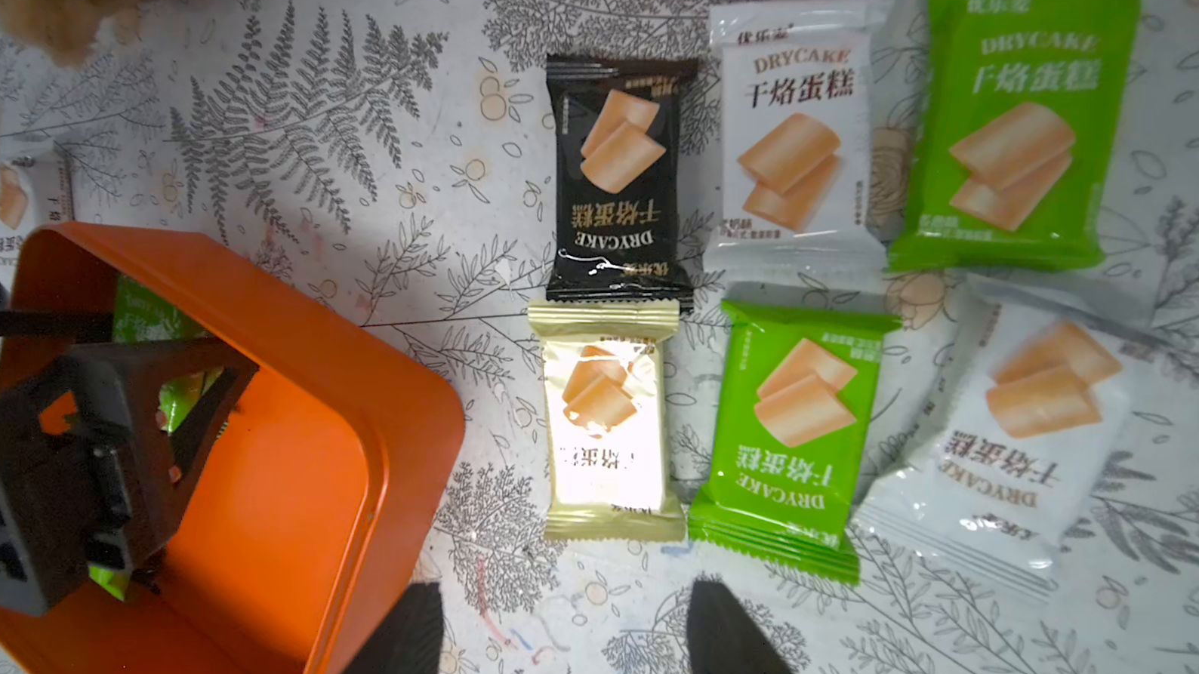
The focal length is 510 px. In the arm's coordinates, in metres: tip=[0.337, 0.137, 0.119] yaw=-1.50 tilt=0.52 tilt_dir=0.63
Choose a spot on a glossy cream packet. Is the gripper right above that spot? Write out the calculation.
Glossy cream packet: pixel (614, 498)
Where the gripper would land: (639, 468)
Offset right in the picture ≈ -0.010 m
Offset up in the picture ≈ -0.011 m
Picture right, in the arm's axes = (cos(yaw), sin(yaw)) = (cos(-1.50), sin(-1.50)) = (0.071, -0.997)
Picture up, in the arm's axes = (-sin(yaw), cos(yaw)) = (0.997, 0.071)
Move = offset right × picture right + offset up × picture up = -0.010 × (0.071, -0.997) + (-0.011) × (0.997, 0.071) = (-0.012, 0.009) m
New position = tip + move = (0.337, 0.137) + (-0.012, 0.009) = (0.325, 0.146) m
Length of the move = √((-0.012)² + 0.009²) = 0.015 m
Lined up (within 0.02 m)? 0.015 < 0.02, so yes
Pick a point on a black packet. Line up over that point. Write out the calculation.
Black packet: pixel (614, 262)
Where the gripper would land: (639, 468)
Offset right in the picture ≈ -0.009 m
Offset up in the picture ≈ 0.068 m
Picture right, in the arm's axes = (cos(yaw), sin(yaw)) = (cos(-1.50), sin(-1.50)) = (0.071, -0.997)
Picture up, in the arm's axes = (-sin(yaw), cos(yaw)) = (0.997, 0.071)
Move = offset right × picture right + offset up × picture up = -0.009 × (0.071, -0.997) + 0.068 × (0.997, 0.071) = (0.067, 0.014) m
New position = tip + move = (0.337, 0.137) + (0.067, 0.014) = (0.404, 0.151) m
Length of the move = √(0.067² + 0.014²) = 0.068 m
Lined up before moving (within 0.02 m)? 0.068 ≥ 0.02, so no
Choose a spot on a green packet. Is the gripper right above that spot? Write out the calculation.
Green packet: pixel (1032, 16)
Where the gripper would land: (639, 468)
Offset right in the picture ≈ 0.106 m
Offset up in the picture ≈ 0.129 m
Picture right, in the arm's axes = (cos(yaw), sin(yaw)) = (cos(-1.50), sin(-1.50)) = (0.071, -0.997)
Picture up, in the arm's axes = (-sin(yaw), cos(yaw)) = (0.997, 0.071)
Move = offset right × picture right + offset up × picture up = 0.106 × (0.071, -0.997) + 0.129 × (0.997, 0.071) = (0.136, -0.097) m
New position = tip + move = (0.337, 0.137) + (0.136, -0.097) = (0.473, 0.040) m
Length of the move = √(0.136² + (-0.097)²) = 0.167 m
Lined up (within 0.02 m)? 0.167 ≥ 0.02, so no
